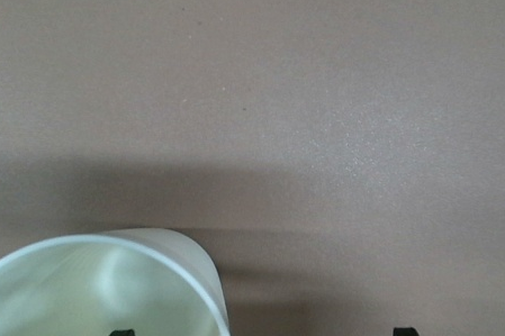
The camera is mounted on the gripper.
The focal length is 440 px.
Question: Relative move from jaws to the white cup (inches)? Reply in plain English.
Answer: Move the gripper 2.9 inches left, 0.6 inches up and 0.9 inches back.

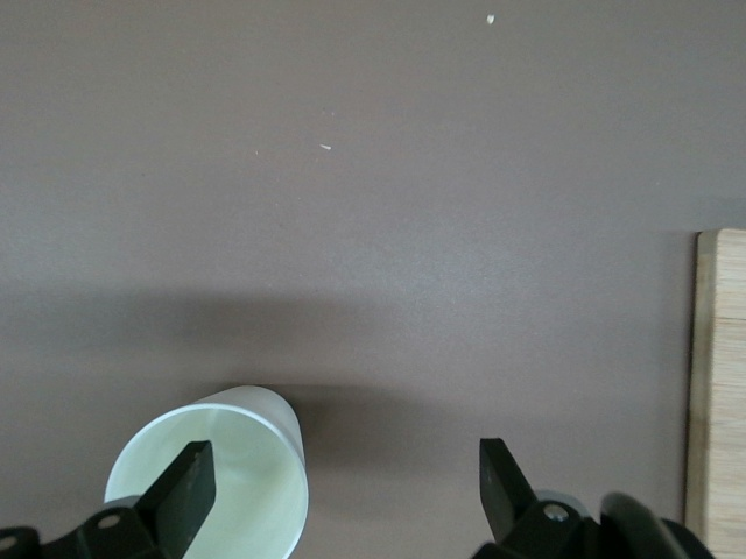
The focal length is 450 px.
Question: Relative move from jaws to the board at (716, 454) (inches)? Reply in plain English.
Answer: Move the gripper 8.1 inches right, 1.9 inches down and 3.3 inches forward.

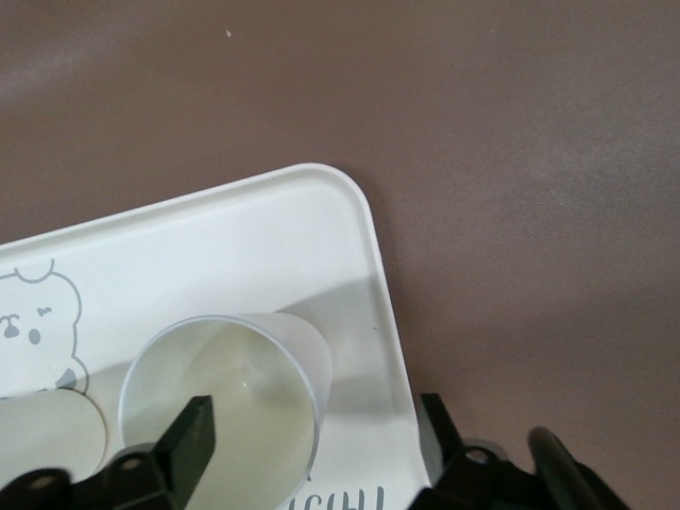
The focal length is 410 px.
Question: Relative move from jaws to the tray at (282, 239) (inches)? Reply in plain English.
Answer: Move the gripper 0.8 inches left, 2.4 inches up and 2.8 inches forward.

